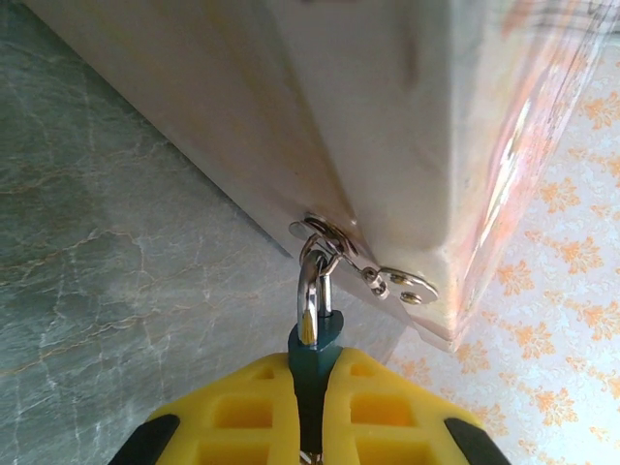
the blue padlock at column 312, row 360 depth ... 78mm.
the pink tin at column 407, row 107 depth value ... 46mm.
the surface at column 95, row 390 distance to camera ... 138mm.
